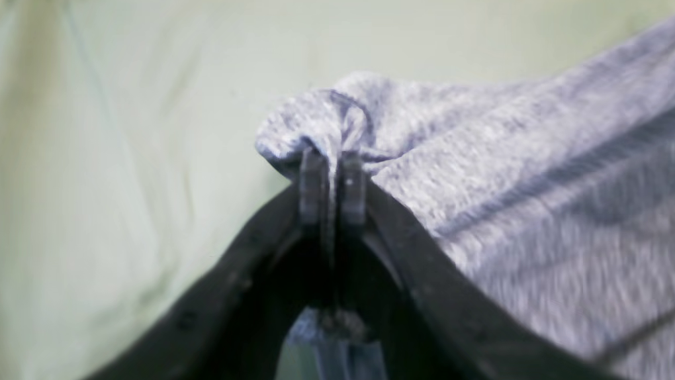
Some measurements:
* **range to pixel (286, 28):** 9.8 inches
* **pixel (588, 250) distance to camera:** 6.4 inches
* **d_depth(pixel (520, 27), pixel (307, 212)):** 5.6 inches
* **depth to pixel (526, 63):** 8.7 inches
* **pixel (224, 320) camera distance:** 2.4 inches
